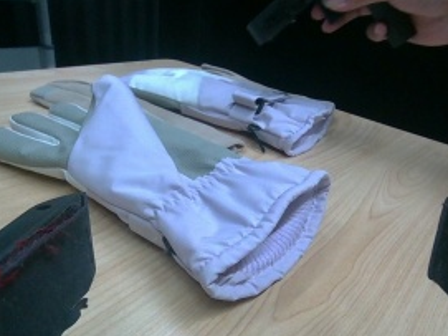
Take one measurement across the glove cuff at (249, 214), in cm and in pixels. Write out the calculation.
Actual size ≈ 7.0 cm
Opposite edges: (218, 165), (286, 272)
Apparent size = √((286 − 218)² + (272 − 165)²) = 127 px
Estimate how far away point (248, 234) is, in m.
0.171
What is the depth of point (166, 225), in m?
0.173
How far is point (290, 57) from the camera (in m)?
0.642
